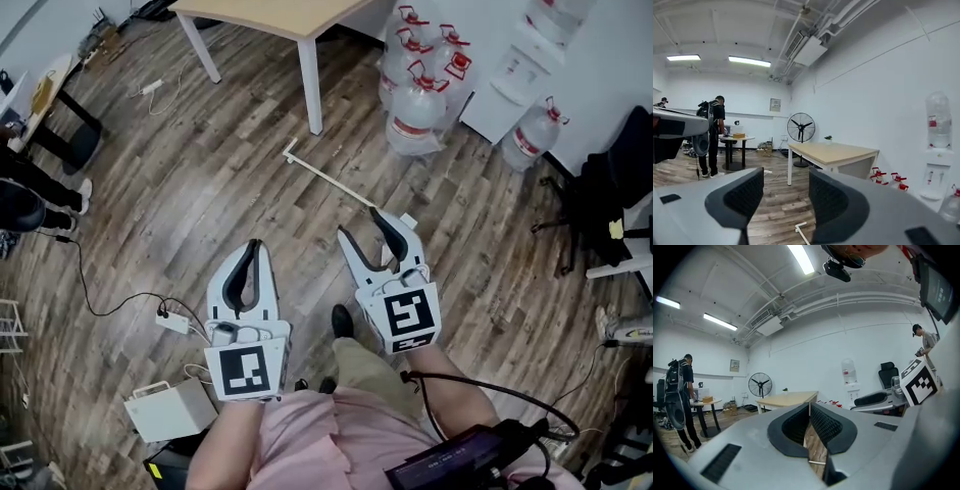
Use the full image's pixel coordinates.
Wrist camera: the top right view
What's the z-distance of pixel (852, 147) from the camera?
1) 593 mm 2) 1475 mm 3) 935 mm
2
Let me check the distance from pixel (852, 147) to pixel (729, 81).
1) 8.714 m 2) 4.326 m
2
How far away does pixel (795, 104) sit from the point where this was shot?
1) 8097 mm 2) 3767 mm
2
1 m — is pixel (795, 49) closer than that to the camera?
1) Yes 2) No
2
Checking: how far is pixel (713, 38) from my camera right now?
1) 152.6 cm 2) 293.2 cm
1
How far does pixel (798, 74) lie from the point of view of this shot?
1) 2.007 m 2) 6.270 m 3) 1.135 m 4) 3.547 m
4
